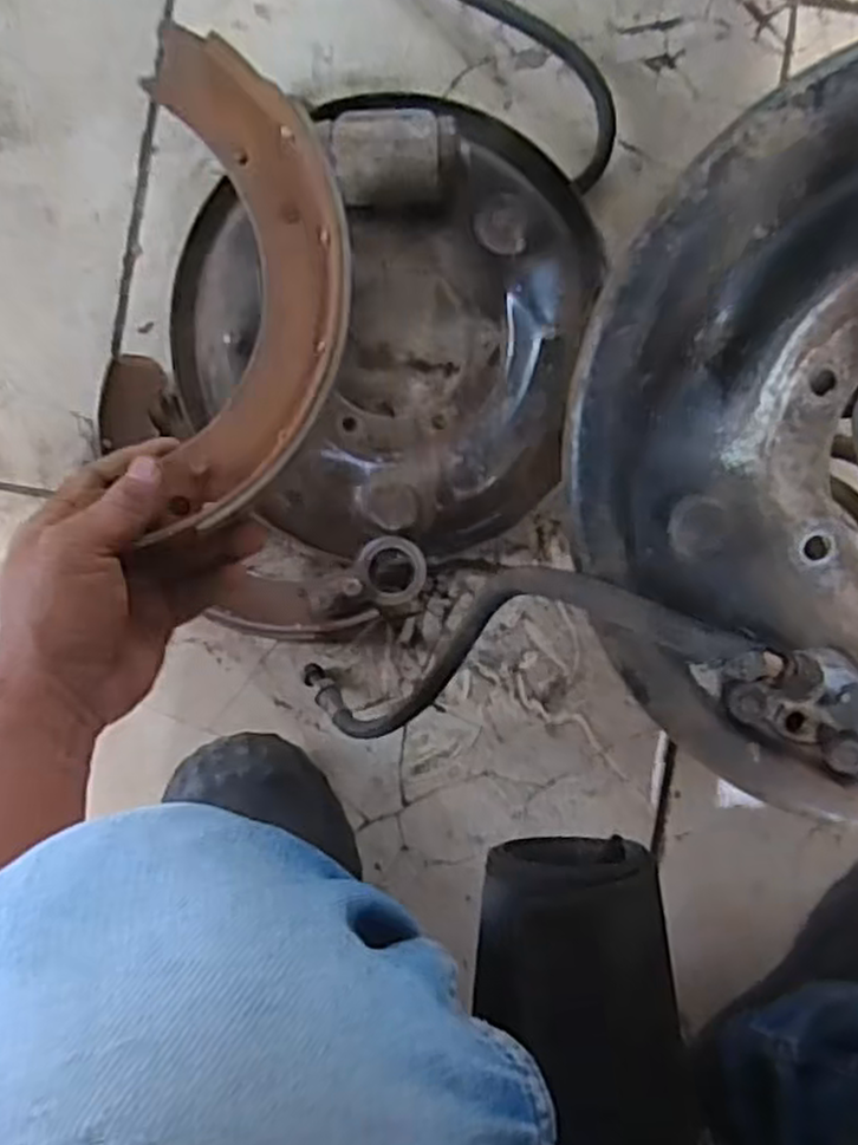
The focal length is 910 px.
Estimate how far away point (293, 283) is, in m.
0.38
